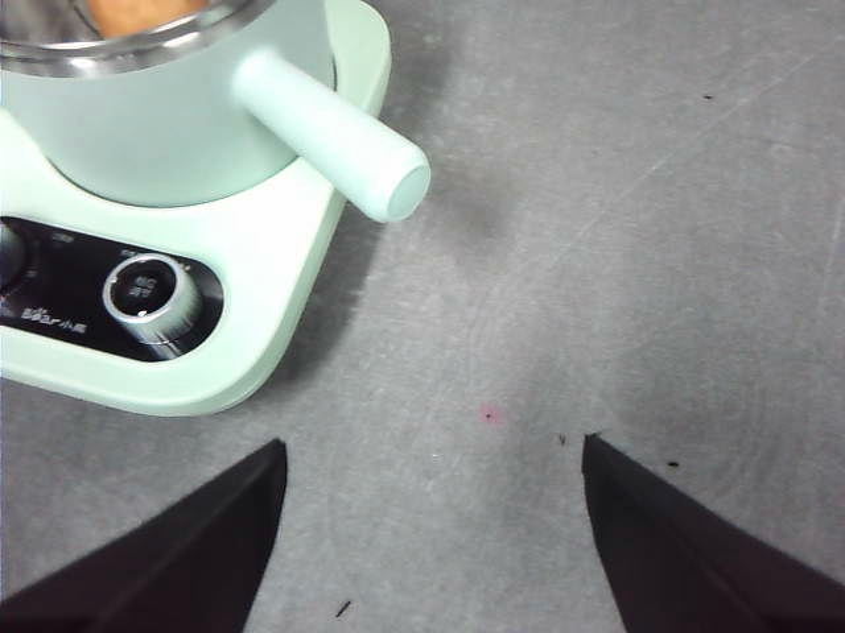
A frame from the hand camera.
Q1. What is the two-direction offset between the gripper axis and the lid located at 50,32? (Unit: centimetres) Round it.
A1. left by 18 centimetres, then up by 9 centimetres

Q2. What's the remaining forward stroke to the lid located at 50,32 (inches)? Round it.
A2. roughly 8 inches

